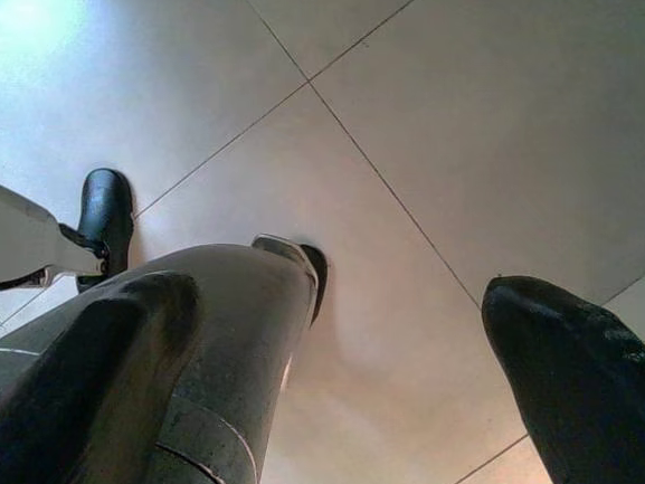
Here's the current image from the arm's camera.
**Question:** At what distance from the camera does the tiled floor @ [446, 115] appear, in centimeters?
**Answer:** about 57.9 cm

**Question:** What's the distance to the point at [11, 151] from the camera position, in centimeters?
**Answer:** about 65.8 cm

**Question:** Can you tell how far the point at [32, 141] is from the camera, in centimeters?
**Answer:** about 65.0 cm

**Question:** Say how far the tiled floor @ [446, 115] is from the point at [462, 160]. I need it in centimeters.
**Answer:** about 6.1 cm

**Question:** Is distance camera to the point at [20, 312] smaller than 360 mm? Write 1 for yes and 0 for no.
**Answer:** 0

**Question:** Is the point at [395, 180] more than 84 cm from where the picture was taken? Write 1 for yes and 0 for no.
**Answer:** 0

